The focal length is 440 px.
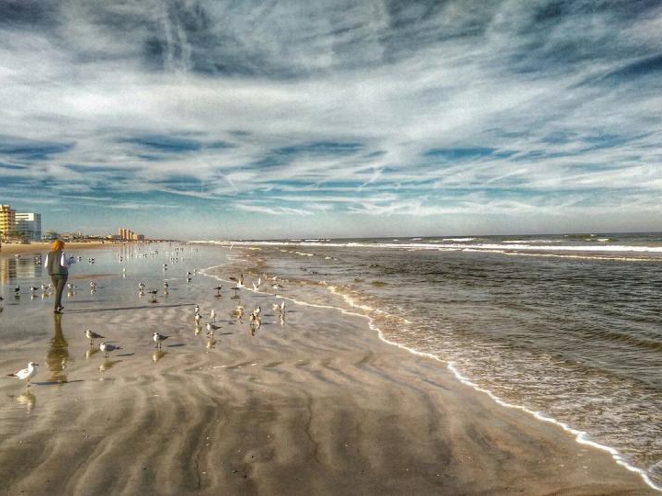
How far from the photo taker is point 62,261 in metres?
14.3

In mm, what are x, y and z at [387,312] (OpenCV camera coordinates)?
(1988, 2317, 15673)

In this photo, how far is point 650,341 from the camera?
1158 centimetres

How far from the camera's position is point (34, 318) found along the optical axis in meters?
13.4

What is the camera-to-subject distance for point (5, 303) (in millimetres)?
16129

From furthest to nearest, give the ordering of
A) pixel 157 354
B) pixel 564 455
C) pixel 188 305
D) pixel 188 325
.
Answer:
pixel 188 305, pixel 188 325, pixel 157 354, pixel 564 455

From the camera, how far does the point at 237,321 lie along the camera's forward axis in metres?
13.9

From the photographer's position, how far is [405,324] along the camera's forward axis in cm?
1361

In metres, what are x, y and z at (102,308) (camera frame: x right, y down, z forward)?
(-8.47, 2.24, 15.80)

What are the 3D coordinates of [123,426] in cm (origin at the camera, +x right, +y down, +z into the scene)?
(-276, 238, 569)

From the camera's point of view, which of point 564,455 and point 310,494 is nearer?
point 310,494

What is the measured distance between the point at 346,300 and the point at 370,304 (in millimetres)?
1462

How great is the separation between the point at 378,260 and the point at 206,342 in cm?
3901

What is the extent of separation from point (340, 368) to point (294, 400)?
6.88 ft

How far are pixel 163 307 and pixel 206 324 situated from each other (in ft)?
14.9

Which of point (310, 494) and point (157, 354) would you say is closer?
point (310, 494)

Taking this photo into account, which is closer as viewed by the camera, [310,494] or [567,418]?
[310,494]

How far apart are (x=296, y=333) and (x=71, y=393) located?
20.4 feet

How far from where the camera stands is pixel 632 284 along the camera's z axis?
78.7 feet

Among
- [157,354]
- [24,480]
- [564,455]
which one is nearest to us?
[24,480]

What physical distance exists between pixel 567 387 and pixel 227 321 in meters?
9.40

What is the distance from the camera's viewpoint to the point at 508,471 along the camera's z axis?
5.04 metres

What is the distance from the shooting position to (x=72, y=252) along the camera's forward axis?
70.7 meters
